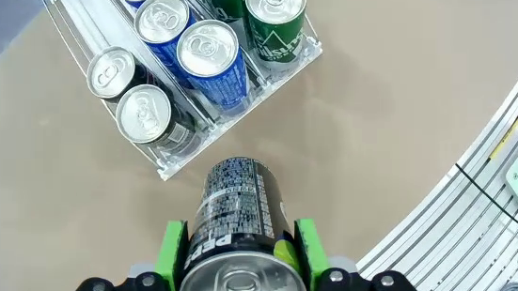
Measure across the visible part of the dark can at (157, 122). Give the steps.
Physical size ≈ 4.6 cm
Edge pixels: (139, 143), (175, 104)
Size in the image = √((175 - 139)² + (143 - 104)²) = 53 px
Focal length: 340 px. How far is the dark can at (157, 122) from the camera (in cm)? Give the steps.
Depth = focal length · physical size / size in the image = 340 · 4.6 / 53 = 29.5 cm
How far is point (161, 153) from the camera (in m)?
0.381
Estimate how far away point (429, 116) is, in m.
0.378
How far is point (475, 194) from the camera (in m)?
0.474
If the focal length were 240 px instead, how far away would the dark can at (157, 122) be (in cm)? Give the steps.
Depth = focal length · physical size / size in the image = 240 · 4.6 / 53 = 20.8 cm
